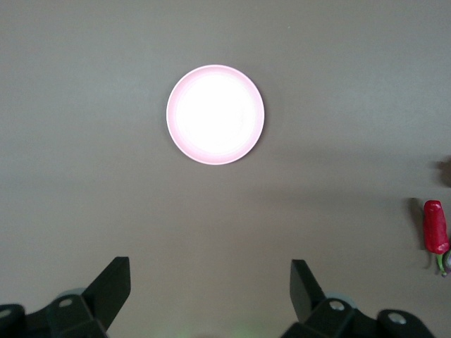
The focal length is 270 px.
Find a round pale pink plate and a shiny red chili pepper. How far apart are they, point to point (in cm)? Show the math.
Round pale pink plate: at (215, 112), depth ≈ 57.1 cm
Shiny red chili pepper: at (434, 224), depth ≈ 56.6 cm
Difference in the image plane ≈ 51.6 cm
Depth difference = 57.1 - 56.6 = 0.5 cm
Total distance = √(difference in the image plane² + depth difference²) = √(51.6² + 0.5²) = 51.6 cm
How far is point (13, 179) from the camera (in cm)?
61.8
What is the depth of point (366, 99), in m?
0.561
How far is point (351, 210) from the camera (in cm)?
60.7
